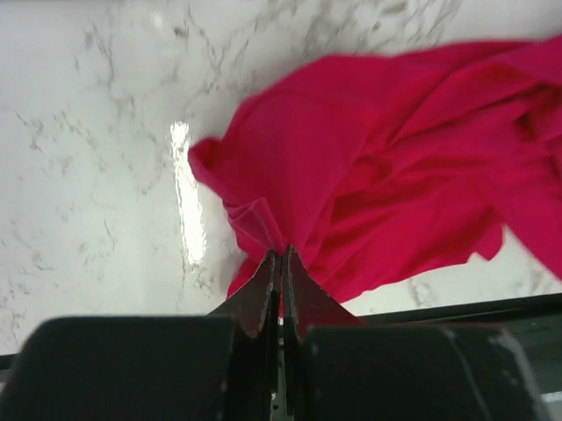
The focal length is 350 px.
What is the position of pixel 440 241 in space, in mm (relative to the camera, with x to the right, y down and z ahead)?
(158, 30, 350)

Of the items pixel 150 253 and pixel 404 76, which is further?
pixel 150 253

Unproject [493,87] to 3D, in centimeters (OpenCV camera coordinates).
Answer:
(17.6, -10.6, 28.9)

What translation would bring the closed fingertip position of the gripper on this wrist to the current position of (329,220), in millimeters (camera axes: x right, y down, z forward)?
(41, -11, 162)

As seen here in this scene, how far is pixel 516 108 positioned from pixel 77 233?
40.4cm

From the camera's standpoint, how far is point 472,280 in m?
0.379

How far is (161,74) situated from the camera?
0.284m

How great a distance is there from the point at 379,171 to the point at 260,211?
0.516ft

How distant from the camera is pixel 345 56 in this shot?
0.274 metres

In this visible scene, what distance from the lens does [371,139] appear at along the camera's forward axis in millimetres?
284

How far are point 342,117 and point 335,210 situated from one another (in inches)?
3.33

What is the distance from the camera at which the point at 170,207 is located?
12.32 inches

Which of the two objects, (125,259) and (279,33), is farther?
(125,259)

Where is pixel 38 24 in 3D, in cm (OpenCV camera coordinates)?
(-19.1, -14.5, 26.3)

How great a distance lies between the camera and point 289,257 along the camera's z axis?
129 millimetres

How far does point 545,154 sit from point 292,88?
25.7 centimetres

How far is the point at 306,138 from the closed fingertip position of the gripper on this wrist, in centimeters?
13.8

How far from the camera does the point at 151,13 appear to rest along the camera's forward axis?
271mm

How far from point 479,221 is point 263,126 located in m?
0.239

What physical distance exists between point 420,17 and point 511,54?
83mm

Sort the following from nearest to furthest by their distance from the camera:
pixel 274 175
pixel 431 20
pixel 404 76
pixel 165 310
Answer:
1. pixel 274 175
2. pixel 404 76
3. pixel 431 20
4. pixel 165 310

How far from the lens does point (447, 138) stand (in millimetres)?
280

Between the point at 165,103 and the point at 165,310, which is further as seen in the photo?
the point at 165,310

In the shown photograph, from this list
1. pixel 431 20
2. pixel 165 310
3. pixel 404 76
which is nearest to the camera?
pixel 404 76

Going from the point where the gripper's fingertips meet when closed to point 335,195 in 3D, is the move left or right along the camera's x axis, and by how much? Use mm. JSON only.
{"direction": "right", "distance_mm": 47}

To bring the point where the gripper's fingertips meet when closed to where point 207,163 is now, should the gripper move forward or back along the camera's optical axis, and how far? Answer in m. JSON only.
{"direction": "forward", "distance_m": 0.139}

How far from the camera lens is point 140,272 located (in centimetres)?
32.5
